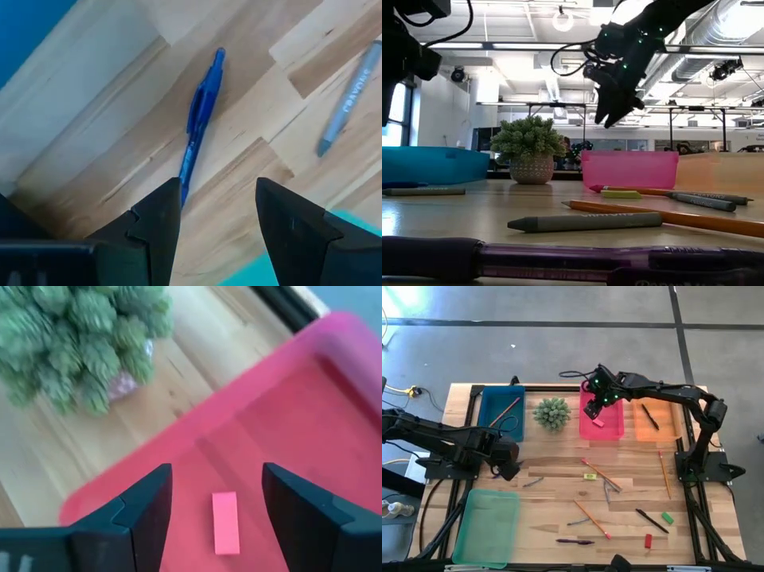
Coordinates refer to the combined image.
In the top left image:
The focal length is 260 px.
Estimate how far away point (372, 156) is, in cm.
20.0
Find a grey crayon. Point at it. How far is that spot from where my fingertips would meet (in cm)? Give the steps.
Where the fingertips would meet: pixel (223, 190), depth ≈ 11.0 cm
Grey crayon: pixel (347, 100), depth ≈ 18.6 cm
Ahead = object depth - fingertip depth = 18.6 - 11.0 = 7.6 cm
Right of the fingertips ≈ 9.7 cm
Down from the fingertips ≈ -5.2 cm
Distance = sqrt(ahead^2 + right^2 + down^2) = sqrt(7.6^2 + 9.7^2 + (-5.2)^2) = 13.4 cm
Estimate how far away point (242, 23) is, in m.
0.171
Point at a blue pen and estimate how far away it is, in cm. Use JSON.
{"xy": [199, 111], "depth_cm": 18.0}
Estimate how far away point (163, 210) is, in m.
0.074
